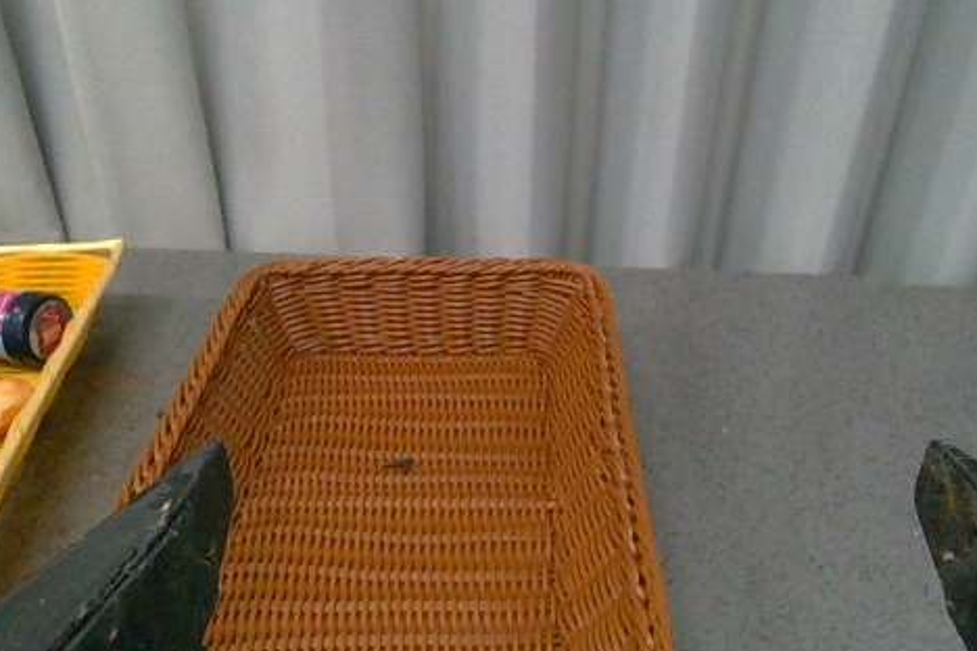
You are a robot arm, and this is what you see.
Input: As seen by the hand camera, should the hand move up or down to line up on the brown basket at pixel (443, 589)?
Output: down
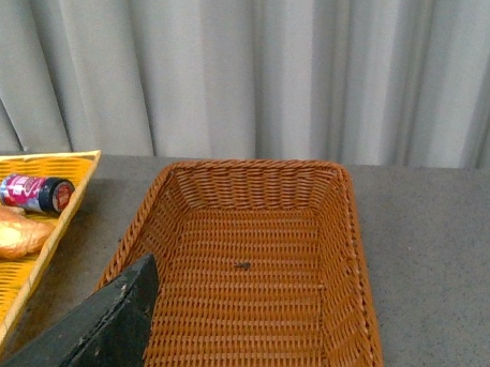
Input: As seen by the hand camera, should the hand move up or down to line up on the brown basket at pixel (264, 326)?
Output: down
